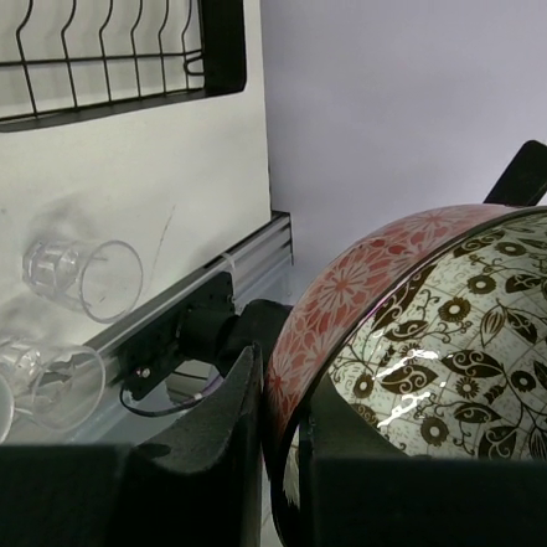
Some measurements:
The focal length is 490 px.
Were the photo reflected across its horizontal midline, where would the patterned bowl at (x=469, y=328) end up, right or left? Answer: right
Facing the same way as the lens, would the patterned bowl at (x=469, y=328) be off to your right or left? Answer: right
